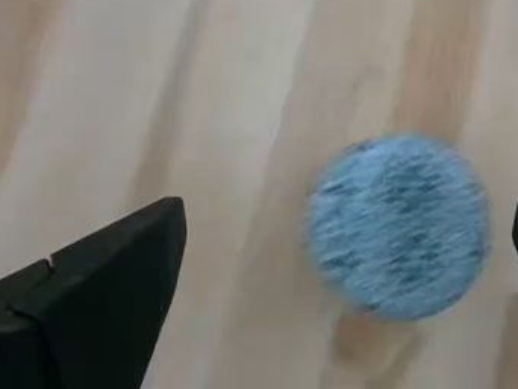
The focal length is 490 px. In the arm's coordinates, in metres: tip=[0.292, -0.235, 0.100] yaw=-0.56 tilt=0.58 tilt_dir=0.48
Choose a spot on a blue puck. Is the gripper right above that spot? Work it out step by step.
Blue puck: pixel (397, 224)
Spot straight below the gripper: (267, 213)
Gap right in the picture ≈ 0.032 m
Gap up in the picture ≈ -0.004 m
Picture right, in the arm's axes = (cos(yaw), sin(yaw)) = (cos(-0.56), sin(-0.56)) = (0.847, -0.531)
Picture up, in the arm's axes = (-sin(yaw), cos(yaw)) = (0.531, 0.847)
Move = gap right * picture right + gap up * picture up = 0.032 * (0.847, -0.531) + (-0.004) * (0.531, 0.847) = (0.025, -0.020) m
Goal = tip + move = (0.292, -0.235) + (0.025, -0.020) = (0.317, -0.255) m
Distance to move = sqrt(0.025^2 + (-0.020)^2) = 0.032 m
Lined up (within 0.02 m)? 0.032 >= 0.02, so no
